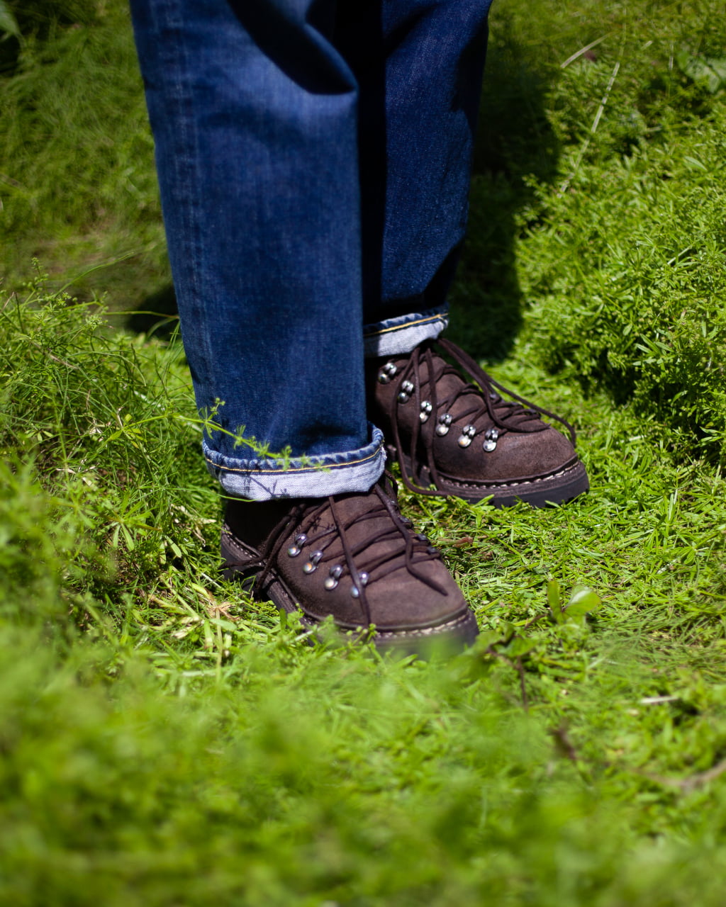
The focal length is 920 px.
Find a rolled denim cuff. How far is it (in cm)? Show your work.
Location: (300, 472)
Edges: (216, 478), (383, 467)
Size in pixels = √((383 − 216)² + (478 − 467)²) = 167 px
Physical size ≈ 15.3 cm
Distance from the camera = focal length × physical size ÷ size in pixels = 920 × 15.3 ÷ 167 = 84.3 cm
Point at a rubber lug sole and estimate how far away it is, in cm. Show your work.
Location: (515, 489)
Edges: (391, 458), (587, 489)
Size in pixels = √((587 − 391)² + (489 − 458)²) = 198 px
Physical size ≈ 21.8 cm
Distance from the camera = focal length × physical size ÷ size in pixels = 920 × 21.8 ÷ 198 = 101.3 cm
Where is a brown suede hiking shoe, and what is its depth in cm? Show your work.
Location: (349, 567)
Edges: (225, 520), (476, 621)
Size in pixels = √((476 − 225)² + (621 − 520)²) = 271 px
Physical size ≈ 24.7 cm
Distance from the camera = focal length × physical size ÷ size in pixels = 920 × 24.7 ÷ 271 = 83.9 cm
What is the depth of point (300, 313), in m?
0.79
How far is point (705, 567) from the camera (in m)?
0.88
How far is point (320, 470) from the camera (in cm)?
84.1
